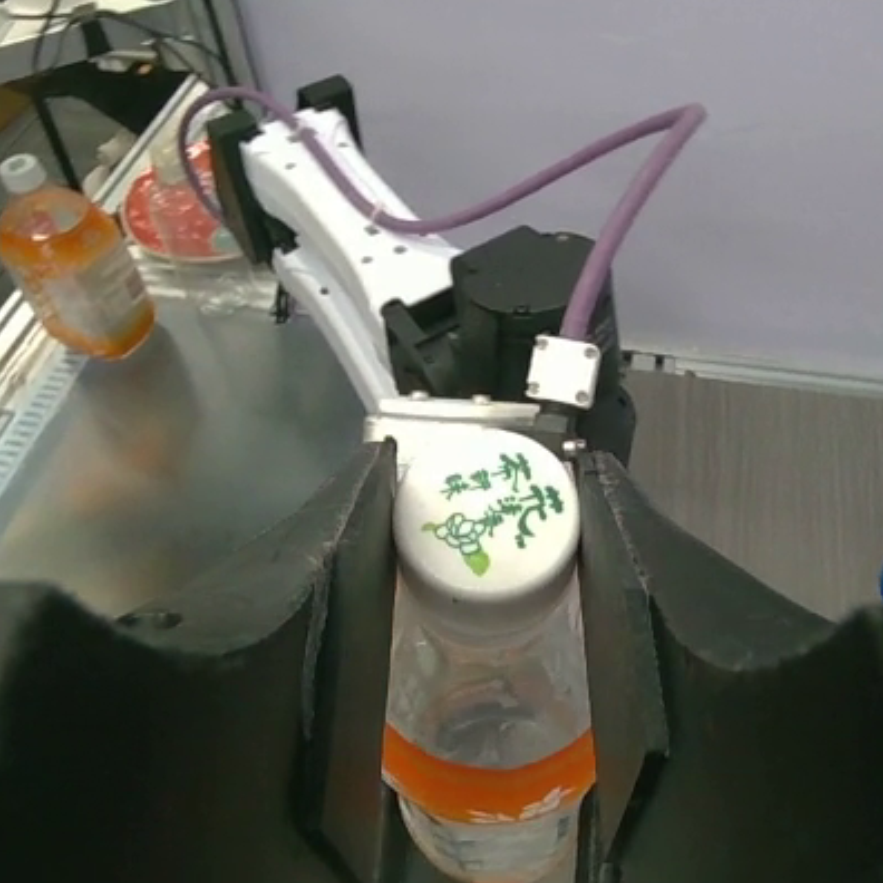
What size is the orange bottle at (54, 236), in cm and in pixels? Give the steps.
Physical size ≈ 19.9 cm
Edges: (6, 161), (129, 351)
Apparent size = √((129 - 6)² + (351 - 161)²) = 226 px
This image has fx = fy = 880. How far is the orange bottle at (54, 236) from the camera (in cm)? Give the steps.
Distance = focal length × physical size / apparent size = 880 × 19.9 / 226 = 77.5 cm
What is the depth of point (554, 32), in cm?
66.1
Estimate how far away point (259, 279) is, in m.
0.894
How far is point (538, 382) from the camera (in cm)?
25.0
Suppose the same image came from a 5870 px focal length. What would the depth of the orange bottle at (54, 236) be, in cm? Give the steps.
Distance = focal length × physical size / apparent size = 5870 × 19.9 / 226 = 516.9 cm
